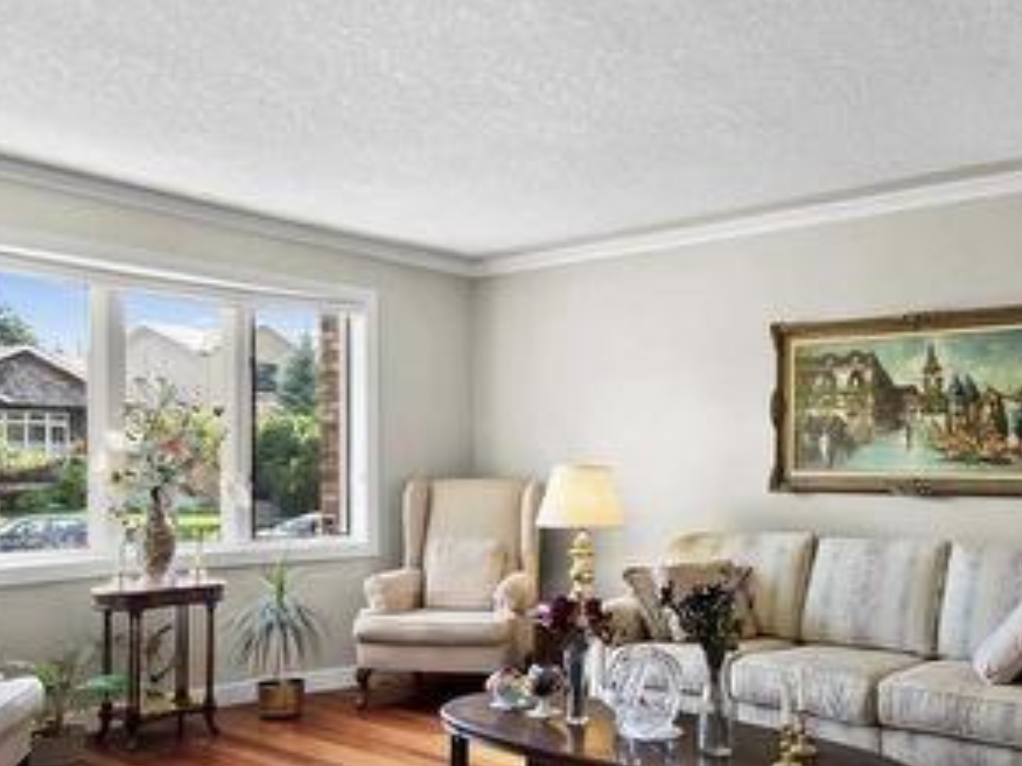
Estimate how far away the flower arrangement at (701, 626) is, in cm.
289.6
